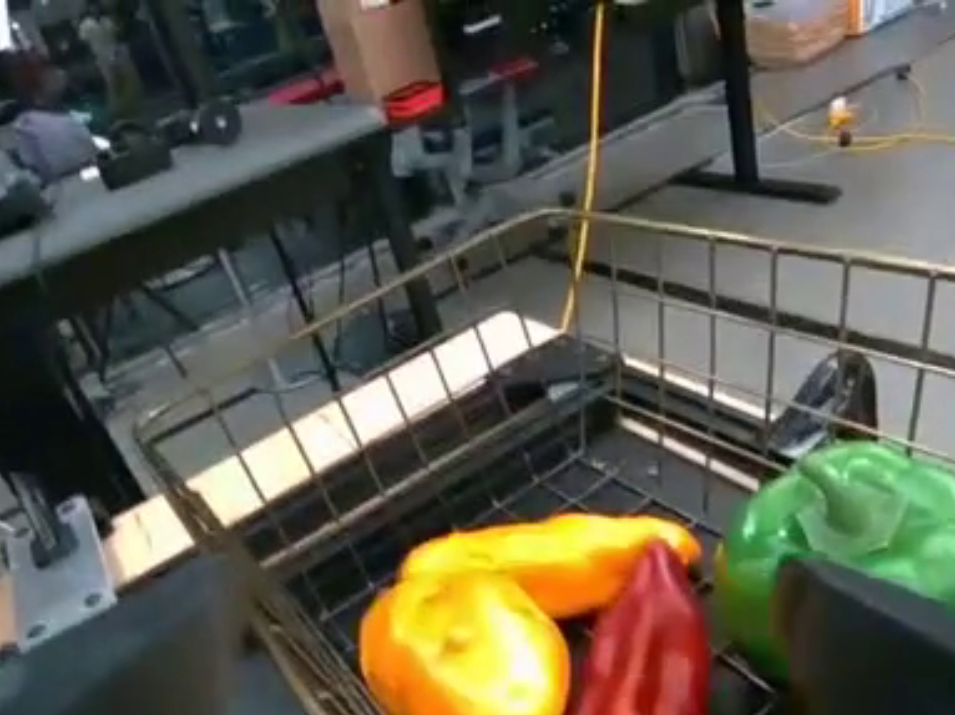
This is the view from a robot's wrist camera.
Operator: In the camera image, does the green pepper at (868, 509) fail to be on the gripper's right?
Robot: no
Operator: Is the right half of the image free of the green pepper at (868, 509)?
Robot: no
